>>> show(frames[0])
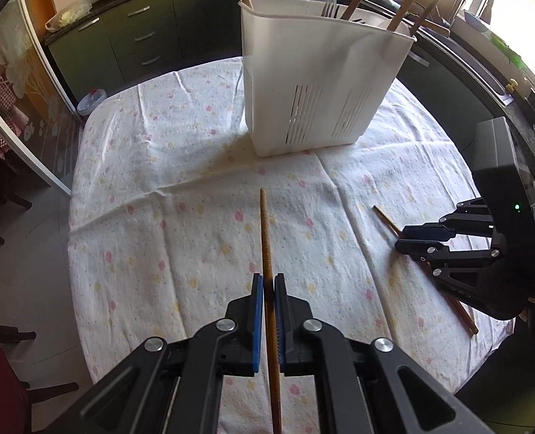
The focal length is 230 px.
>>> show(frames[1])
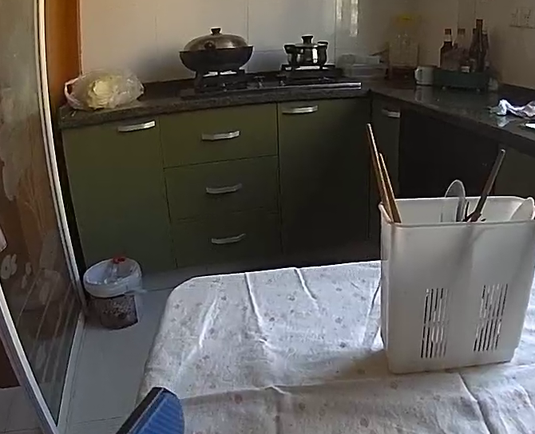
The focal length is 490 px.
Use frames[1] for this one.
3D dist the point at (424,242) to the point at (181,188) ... 170.0 cm
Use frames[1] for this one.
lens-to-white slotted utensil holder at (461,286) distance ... 40.3 cm
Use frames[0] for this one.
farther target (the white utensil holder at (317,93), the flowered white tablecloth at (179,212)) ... the flowered white tablecloth
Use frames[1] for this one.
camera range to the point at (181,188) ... 201.1 cm
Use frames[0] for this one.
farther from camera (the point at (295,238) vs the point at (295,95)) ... the point at (295,238)
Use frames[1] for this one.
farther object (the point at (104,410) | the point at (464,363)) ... the point at (104,410)
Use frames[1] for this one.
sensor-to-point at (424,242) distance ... 38.8 cm
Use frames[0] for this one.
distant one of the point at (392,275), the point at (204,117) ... the point at (204,117)
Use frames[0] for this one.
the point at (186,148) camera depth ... 24.7 cm
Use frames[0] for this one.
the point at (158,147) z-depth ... 24.7 cm
